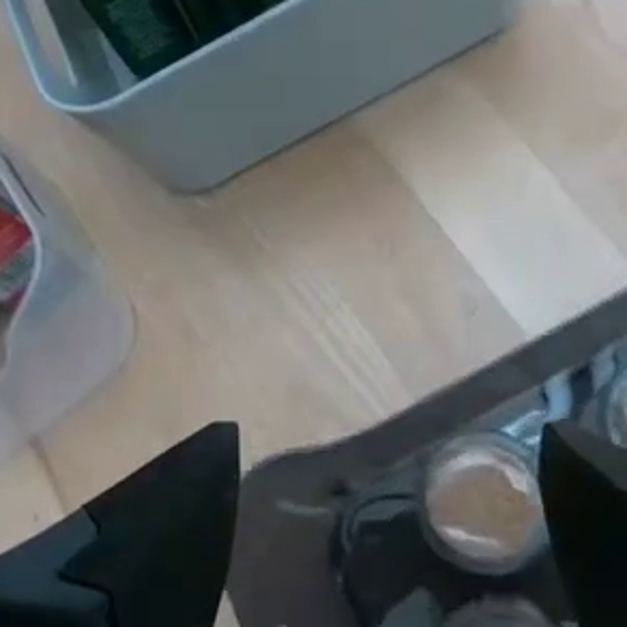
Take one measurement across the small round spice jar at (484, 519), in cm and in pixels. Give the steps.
Physical size ≈ 4.1 cm
Edges: (484, 434), (484, 574)
Size in pixels = 574 − 434 = 140 px
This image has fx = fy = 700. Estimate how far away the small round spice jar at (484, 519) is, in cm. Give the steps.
Distance = focal length × physical size ÷ size in pixels = 700 × 4.1 ÷ 140 = 20.5 cm
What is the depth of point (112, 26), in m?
0.263
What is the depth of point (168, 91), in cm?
23.8
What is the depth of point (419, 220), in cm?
28.0
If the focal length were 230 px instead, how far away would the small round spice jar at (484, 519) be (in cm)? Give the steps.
Distance = focal length × physical size ÷ size in pixels = 230 × 4.1 ÷ 140 = 6.7 cm
